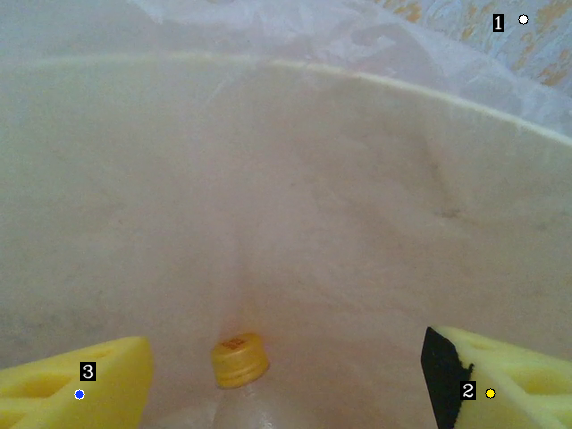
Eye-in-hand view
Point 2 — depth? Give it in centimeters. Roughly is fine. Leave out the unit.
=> 6
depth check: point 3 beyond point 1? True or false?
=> False.
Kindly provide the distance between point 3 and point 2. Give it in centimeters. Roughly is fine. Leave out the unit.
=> 8
